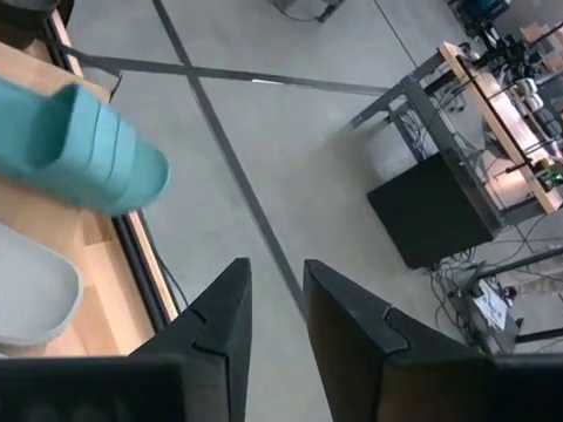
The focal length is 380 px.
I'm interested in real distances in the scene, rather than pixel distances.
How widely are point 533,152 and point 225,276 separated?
2758mm

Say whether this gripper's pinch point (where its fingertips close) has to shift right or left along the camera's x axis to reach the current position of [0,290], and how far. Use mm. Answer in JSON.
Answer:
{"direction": "left", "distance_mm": 212}

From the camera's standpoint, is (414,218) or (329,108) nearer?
(414,218)

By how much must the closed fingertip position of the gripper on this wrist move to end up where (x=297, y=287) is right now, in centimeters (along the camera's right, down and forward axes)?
(7.0, 35.4, 176.1)

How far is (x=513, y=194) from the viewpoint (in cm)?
270.1

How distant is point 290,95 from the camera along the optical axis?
2.640 m

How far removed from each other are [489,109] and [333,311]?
272.5 cm

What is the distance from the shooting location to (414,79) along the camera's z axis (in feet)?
8.813

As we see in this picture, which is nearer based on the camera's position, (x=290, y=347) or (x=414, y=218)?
(x=290, y=347)

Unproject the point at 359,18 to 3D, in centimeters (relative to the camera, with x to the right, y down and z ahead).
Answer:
(84.8, -212.1, 425.2)

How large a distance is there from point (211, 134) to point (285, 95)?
0.832 m

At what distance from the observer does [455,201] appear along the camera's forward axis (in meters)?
2.303

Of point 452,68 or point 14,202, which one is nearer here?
point 14,202

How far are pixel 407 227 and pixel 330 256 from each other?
0.672 meters

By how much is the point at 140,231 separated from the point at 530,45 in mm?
3066

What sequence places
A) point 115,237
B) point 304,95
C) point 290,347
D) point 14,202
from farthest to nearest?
point 304,95 > point 290,347 > point 115,237 > point 14,202

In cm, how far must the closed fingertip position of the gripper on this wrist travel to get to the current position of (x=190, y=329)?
4.7

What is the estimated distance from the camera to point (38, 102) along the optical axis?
33.0 centimetres

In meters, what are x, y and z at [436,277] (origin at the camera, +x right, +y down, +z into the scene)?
(1.063, 0.456, 2.728)

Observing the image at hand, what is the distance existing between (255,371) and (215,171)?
36.66 inches

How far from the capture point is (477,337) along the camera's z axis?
2698 mm

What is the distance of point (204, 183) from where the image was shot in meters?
1.799

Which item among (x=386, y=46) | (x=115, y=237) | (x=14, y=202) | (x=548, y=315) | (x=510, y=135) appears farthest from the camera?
(x=386, y=46)

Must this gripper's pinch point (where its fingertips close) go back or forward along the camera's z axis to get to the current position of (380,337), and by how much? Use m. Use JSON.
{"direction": "back", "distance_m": 0.045}

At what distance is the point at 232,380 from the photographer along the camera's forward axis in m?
0.069

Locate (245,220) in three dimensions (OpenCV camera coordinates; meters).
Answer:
(-0.178, 0.048, 1.856)

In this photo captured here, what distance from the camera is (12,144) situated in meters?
0.308
